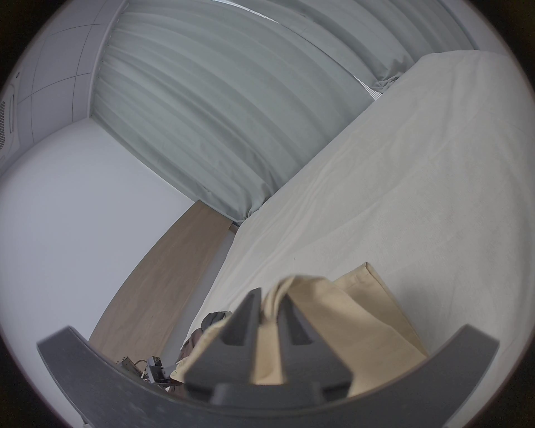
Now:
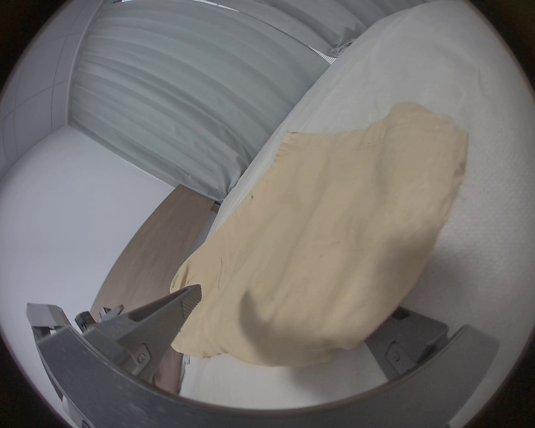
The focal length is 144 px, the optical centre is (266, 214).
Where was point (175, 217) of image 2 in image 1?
[192, 236]
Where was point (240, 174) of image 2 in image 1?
[263, 200]
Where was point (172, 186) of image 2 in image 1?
[191, 201]
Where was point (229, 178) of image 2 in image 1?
[251, 202]
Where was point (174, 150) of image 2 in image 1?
[198, 165]
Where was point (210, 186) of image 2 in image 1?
[230, 207]
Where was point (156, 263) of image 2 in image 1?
[169, 284]
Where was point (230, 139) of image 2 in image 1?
[257, 164]
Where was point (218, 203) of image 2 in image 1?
[236, 224]
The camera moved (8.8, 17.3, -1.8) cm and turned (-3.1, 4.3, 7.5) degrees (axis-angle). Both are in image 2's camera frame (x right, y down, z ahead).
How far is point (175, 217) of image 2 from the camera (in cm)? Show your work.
Same point in image 1: (192, 236)
Lens distortion: too large to triangulate
Depth: about 103.2 cm
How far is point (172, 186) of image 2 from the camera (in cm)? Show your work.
Same point in image 1: (191, 201)
Lens distortion: too large to triangulate
Depth: about 125.6 cm
